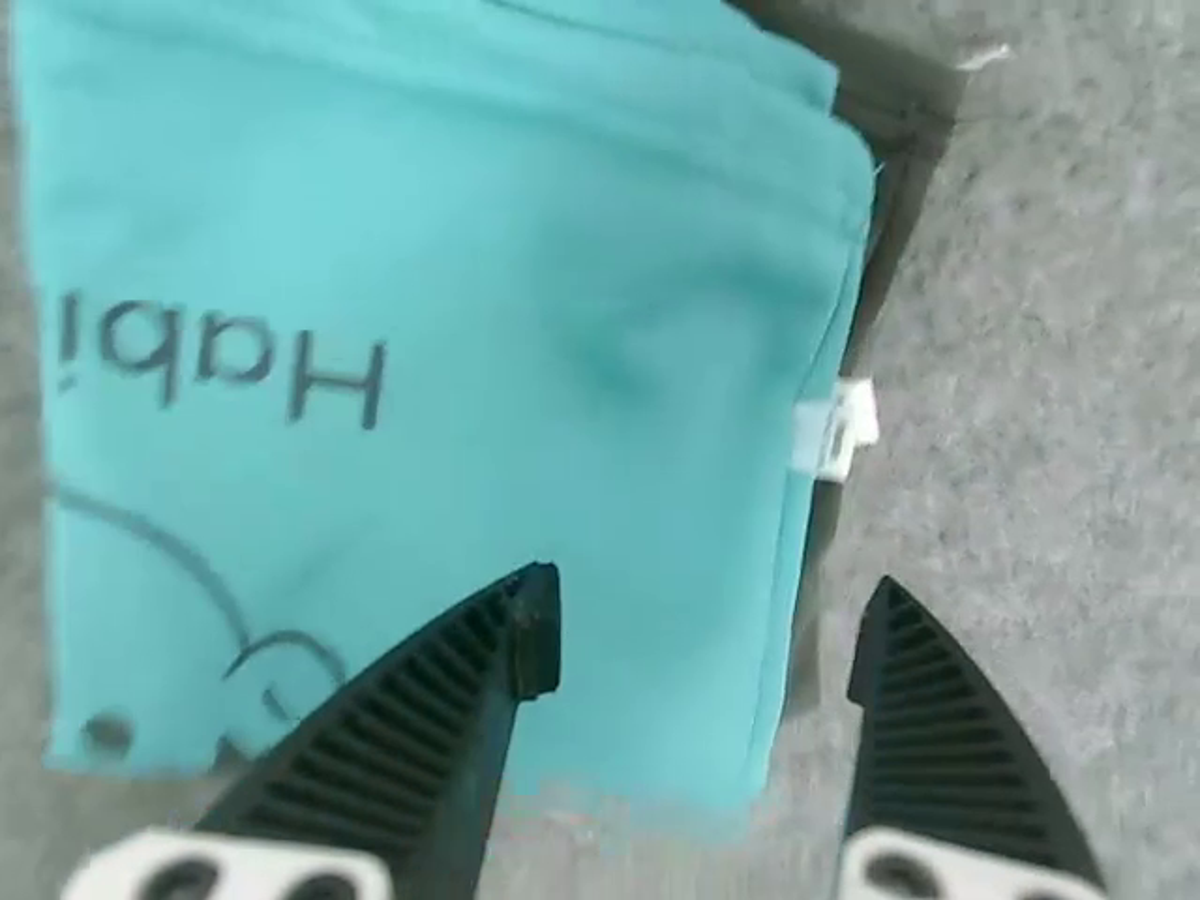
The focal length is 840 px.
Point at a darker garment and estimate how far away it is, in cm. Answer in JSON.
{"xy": [902, 132], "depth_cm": 17.6}
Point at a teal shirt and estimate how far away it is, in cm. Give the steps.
Location: (467, 357)
Opposite edges: (44, 410), (829, 410)
Size in pixels = 829 - 44 = 785 px
True size ≈ 14.9 cm
Depth = focal length * true size / size in pixels = 840 * 14.9 / 785 = 15.9 cm
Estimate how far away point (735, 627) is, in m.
0.178
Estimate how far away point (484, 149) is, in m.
0.155
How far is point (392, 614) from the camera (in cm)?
17.2
